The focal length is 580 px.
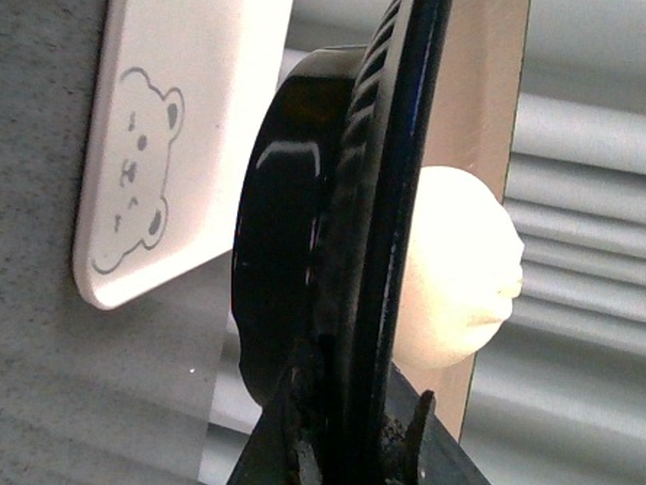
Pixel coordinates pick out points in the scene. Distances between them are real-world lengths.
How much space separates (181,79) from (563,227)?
365 millimetres

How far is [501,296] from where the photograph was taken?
0.513ft

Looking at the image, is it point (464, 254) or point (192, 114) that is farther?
point (192, 114)

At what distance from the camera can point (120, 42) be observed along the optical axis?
25.7cm

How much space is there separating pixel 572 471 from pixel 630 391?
0.095m

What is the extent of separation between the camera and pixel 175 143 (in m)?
0.362

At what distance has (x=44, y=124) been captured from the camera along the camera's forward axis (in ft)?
0.767

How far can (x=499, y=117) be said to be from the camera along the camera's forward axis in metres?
0.233

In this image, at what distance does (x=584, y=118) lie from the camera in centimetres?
51.7

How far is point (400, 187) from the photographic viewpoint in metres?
0.072

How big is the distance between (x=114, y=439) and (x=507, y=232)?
0.329 m

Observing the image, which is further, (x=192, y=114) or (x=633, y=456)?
(x=633, y=456)

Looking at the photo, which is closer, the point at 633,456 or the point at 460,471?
the point at 460,471

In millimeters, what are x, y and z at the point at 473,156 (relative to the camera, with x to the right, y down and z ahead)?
(60, -34, 236)

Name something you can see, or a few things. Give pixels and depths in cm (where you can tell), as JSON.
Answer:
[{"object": "bun", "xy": [461, 262], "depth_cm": 14.7}, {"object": "tray", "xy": [186, 72]}]

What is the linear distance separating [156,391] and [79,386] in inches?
5.33

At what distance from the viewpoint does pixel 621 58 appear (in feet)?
1.688

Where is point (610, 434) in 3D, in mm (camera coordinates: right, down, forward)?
(271, 182, 576)
